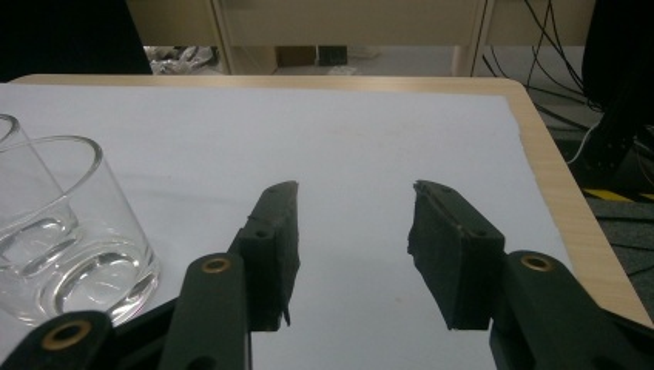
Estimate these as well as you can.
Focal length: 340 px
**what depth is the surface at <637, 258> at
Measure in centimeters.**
93.4

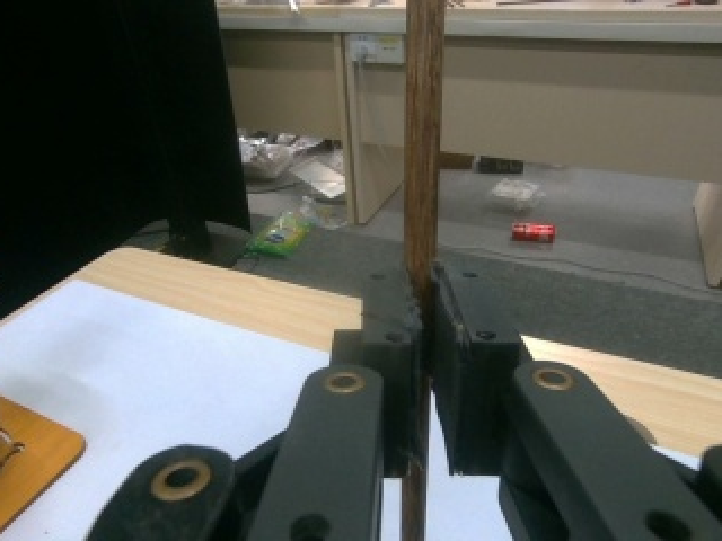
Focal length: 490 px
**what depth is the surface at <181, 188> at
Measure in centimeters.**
154.5

